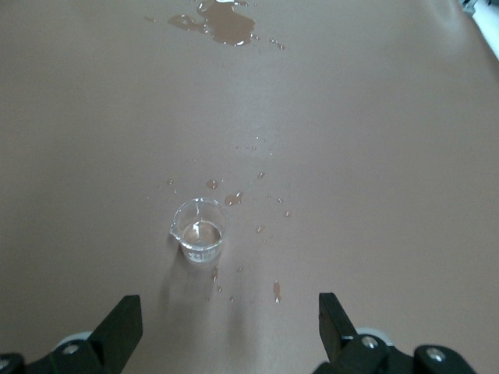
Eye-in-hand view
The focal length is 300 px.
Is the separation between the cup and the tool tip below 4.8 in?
no
